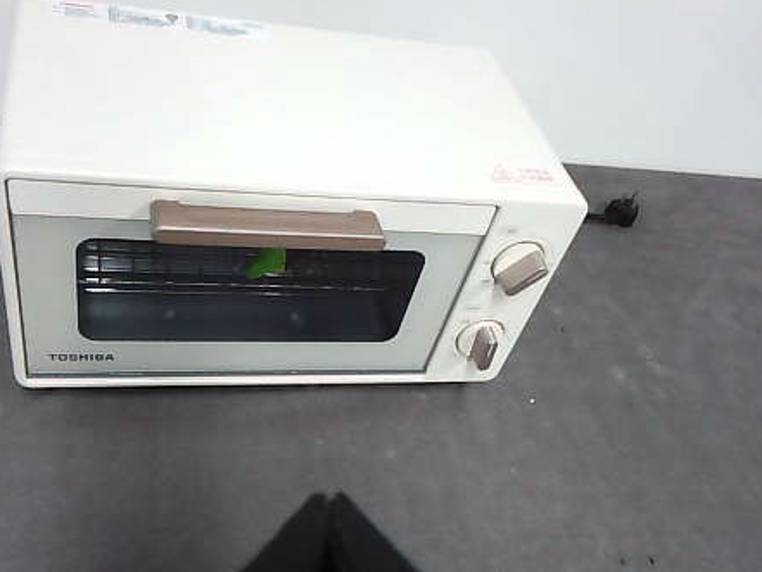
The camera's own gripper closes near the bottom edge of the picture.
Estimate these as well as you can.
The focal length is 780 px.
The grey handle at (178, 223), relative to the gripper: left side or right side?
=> left
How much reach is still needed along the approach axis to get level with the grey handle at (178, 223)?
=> about 32.2 cm
